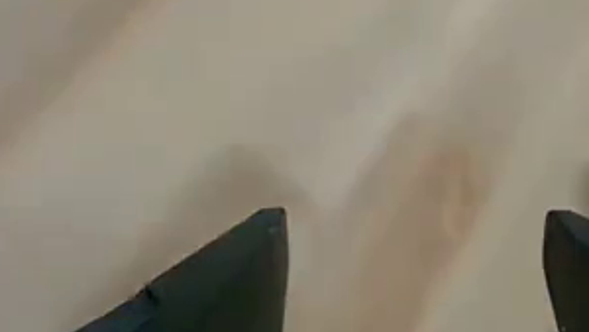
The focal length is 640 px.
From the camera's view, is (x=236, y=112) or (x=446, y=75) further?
(x=446, y=75)

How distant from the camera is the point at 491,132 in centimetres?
23.2

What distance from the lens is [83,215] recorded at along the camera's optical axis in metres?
0.196

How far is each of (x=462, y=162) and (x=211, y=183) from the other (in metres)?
0.090

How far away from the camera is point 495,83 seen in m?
0.238

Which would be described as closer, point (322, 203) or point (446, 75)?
point (322, 203)

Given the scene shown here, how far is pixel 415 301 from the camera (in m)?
0.211

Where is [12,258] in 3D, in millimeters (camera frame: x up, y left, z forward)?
(-26, 79, 190)

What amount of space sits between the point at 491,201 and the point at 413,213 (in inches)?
1.24

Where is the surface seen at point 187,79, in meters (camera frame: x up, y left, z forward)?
(0.029, 0.034, 0.213)

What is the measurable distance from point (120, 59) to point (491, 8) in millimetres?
142

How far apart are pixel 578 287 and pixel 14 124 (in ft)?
0.549

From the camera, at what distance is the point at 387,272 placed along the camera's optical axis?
21.2 cm

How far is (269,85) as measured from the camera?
218 mm

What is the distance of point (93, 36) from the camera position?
0.209 metres

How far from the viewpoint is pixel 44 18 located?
0.680ft

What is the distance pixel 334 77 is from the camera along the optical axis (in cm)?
22.4

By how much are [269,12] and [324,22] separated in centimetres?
2.0

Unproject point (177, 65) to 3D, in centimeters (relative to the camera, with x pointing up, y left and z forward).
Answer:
(3.3, 3.8, 21.3)

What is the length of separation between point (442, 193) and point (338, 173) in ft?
0.126
